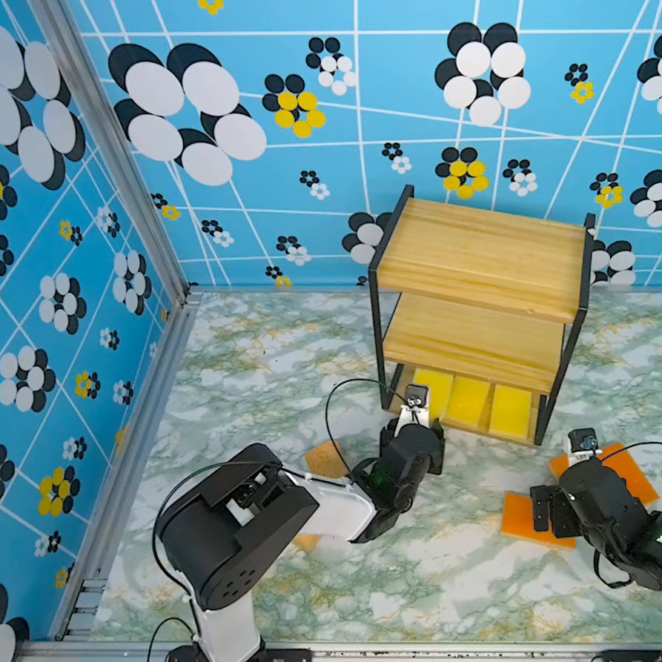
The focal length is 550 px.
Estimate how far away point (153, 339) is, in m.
1.170
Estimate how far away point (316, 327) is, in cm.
116.5
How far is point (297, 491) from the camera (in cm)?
51.1
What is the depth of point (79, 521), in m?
0.912
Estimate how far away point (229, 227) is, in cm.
115.1
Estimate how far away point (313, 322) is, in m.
1.177
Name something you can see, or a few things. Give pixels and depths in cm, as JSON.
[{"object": "wooden three-tier shelf black frame", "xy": [459, 292], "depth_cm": 75.2}]
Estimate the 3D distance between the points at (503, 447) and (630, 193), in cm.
56.3
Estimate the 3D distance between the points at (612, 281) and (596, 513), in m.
0.746
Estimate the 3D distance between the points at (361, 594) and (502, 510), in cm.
26.0
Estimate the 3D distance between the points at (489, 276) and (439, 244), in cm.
10.0
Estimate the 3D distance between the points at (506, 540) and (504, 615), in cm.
11.2
